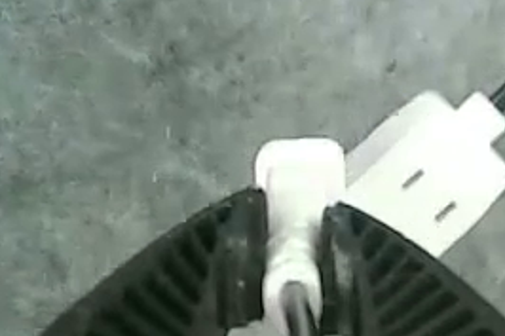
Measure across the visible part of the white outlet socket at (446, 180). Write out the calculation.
Physical size ≈ 3.3 cm
Endpoints: (386, 120), (481, 215)
Size in pixels = √((481 - 386)² + (215 - 120)²) = 134 px
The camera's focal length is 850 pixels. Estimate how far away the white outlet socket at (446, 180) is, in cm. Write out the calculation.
Distance = focal length · physical size / size in pixels = 850 · 3.3 / 134 = 20.9 cm
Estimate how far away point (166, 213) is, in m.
0.215
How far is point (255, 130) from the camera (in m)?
0.213
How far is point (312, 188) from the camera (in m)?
0.147
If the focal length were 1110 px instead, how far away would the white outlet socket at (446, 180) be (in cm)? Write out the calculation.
Distance = focal length · physical size / size in pixels = 1110 · 3.3 / 134 = 27.3 cm
